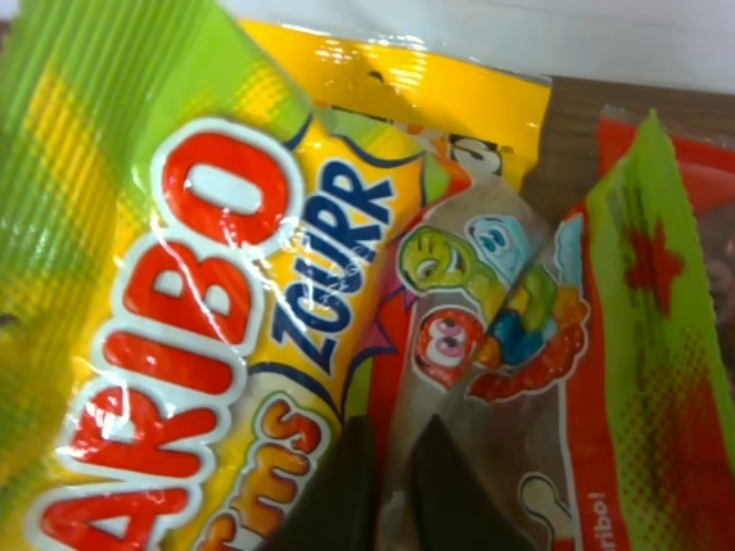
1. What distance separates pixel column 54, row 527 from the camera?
99 millimeters
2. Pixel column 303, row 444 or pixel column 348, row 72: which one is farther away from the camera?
Pixel column 348, row 72
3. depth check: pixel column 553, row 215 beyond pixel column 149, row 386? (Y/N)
Y
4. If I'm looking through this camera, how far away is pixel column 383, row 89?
167 millimeters
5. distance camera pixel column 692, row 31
177 millimeters
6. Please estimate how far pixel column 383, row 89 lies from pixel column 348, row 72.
14 millimeters
